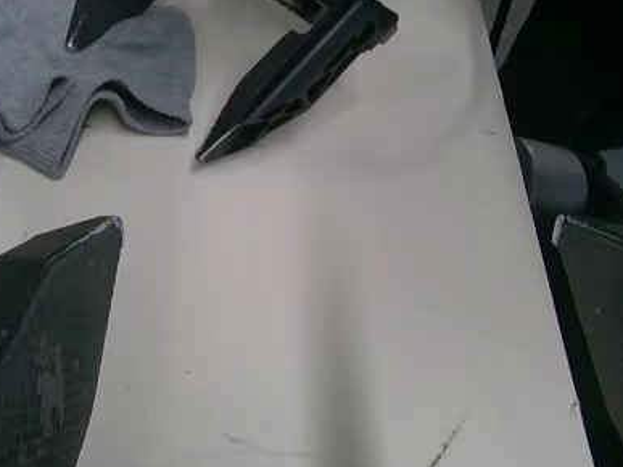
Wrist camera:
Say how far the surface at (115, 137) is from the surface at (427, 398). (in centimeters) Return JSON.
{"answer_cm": 13.1}
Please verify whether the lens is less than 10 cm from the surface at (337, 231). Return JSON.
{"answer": false}
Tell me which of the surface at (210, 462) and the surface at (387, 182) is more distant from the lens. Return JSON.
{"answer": "surface at (387, 182)"}
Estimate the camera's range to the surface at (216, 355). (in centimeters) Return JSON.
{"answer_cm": 17.9}
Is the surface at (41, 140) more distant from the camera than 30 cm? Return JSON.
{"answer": false}
